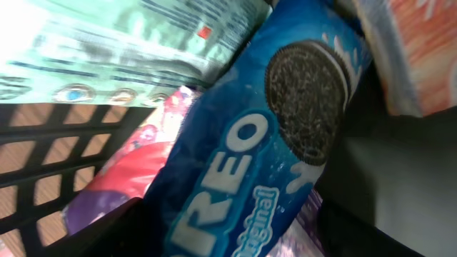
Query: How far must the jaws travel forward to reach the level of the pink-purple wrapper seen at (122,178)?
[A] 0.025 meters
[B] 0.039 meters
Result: [A] 0.025 meters
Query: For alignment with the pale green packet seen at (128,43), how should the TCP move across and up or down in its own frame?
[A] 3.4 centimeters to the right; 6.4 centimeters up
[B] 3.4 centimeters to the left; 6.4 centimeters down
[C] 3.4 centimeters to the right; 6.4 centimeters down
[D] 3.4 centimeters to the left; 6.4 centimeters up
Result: [D] 3.4 centimeters to the left; 6.4 centimeters up
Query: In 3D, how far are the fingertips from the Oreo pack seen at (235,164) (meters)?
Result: 0.025 meters.
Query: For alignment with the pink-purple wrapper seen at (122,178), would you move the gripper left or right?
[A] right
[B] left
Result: [B] left
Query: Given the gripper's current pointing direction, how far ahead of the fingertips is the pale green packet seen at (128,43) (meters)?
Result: 0.015 meters.
